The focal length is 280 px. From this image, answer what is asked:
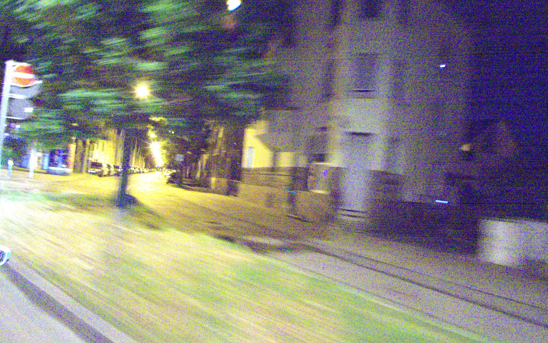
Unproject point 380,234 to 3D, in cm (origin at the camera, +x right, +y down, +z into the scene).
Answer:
(398, 202, 1070)

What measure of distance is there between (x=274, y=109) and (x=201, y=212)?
24.6 ft

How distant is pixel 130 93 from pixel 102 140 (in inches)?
51.0

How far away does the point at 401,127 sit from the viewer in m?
11.5

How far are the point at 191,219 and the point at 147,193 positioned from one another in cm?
925

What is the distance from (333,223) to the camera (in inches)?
435

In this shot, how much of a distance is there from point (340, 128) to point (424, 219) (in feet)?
19.5

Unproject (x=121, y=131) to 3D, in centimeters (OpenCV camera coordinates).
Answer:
(-272, -81, 498)

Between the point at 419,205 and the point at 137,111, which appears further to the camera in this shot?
the point at 419,205

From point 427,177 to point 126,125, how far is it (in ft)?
41.3

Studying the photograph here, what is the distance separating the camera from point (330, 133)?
1187 cm

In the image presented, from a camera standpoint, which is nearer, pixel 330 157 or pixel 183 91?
pixel 183 91

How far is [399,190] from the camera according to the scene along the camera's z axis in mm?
11599

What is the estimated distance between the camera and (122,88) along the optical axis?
5984 mm

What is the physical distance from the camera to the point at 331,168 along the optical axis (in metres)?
11.3

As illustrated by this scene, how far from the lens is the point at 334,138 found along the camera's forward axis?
11318mm

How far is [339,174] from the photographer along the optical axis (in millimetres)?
11111

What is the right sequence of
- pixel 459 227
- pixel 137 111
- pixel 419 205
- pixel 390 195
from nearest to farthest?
pixel 137 111
pixel 390 195
pixel 419 205
pixel 459 227

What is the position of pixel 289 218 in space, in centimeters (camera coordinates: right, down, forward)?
(62, 164, 1208)

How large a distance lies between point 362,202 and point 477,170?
87.0 ft

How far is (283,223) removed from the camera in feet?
35.3

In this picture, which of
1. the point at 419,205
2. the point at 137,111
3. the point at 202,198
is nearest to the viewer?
the point at 137,111

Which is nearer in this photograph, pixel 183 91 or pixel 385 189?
pixel 183 91
